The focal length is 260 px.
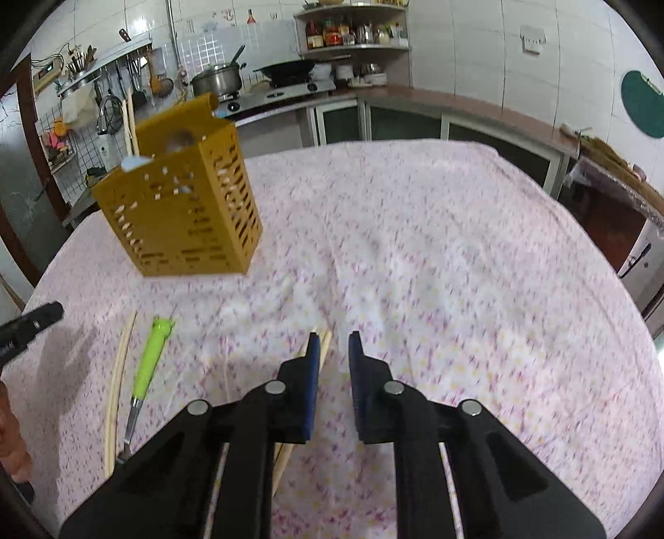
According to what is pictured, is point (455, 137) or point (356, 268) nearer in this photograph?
point (356, 268)

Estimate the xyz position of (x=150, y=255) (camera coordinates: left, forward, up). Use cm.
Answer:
(19.9, 22.6, 1.9)

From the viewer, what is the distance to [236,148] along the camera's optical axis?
0.689 feet

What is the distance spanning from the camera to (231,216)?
0.213 m

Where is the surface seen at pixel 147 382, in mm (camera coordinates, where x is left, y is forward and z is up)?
(155, 156, -91)

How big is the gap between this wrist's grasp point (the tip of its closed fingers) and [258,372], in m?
0.075

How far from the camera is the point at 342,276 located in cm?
22.3

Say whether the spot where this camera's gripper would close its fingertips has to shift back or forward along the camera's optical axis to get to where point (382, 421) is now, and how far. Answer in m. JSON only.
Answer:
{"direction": "back", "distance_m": 0.060}

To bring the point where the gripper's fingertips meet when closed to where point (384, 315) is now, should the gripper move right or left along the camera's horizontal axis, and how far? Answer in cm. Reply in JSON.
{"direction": "right", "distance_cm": 3.8}

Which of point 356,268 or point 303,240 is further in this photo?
point 303,240

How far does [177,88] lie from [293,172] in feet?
4.361

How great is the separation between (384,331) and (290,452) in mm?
108

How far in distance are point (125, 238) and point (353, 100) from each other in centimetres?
132.5

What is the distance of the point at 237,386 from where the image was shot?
0.525 feet

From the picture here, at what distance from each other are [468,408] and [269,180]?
38.9cm

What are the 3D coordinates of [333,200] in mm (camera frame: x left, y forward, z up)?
(1, 314, 92)

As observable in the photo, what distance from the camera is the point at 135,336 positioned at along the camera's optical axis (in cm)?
19.1

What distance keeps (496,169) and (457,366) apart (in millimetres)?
385

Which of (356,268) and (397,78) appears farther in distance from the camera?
(397,78)

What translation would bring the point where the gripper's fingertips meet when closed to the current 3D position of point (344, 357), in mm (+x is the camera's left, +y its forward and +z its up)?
(-7, 42, -22)

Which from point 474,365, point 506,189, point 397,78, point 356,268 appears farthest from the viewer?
point 397,78

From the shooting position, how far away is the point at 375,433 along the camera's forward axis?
6.6 centimetres

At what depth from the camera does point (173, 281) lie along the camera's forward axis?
238mm

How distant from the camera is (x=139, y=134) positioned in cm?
19.3

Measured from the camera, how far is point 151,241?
21.2 cm

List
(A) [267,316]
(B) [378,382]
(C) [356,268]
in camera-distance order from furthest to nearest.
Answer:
(C) [356,268]
(A) [267,316]
(B) [378,382]

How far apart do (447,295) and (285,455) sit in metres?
0.170
